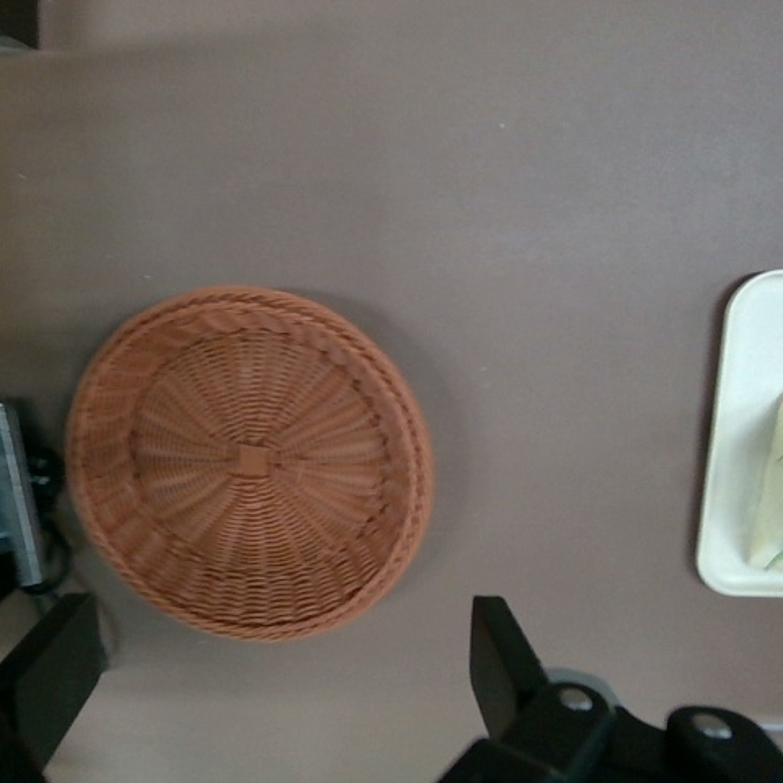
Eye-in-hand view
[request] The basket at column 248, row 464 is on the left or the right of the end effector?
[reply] left
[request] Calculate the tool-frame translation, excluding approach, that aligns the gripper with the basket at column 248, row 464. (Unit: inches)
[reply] 2.4 to the left and 2.4 down
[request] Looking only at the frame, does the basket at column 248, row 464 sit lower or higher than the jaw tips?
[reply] higher
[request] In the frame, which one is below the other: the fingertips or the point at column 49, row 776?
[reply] the point at column 49, row 776
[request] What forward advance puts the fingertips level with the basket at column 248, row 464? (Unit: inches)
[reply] 14.3
